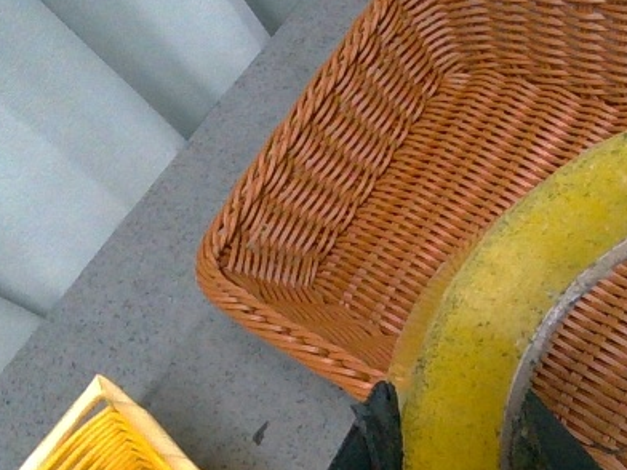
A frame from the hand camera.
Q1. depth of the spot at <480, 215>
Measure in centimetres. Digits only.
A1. 32.7

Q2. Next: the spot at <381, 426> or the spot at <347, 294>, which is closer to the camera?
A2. spot at <381, 426>

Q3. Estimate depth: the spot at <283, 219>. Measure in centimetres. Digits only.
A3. 34.9

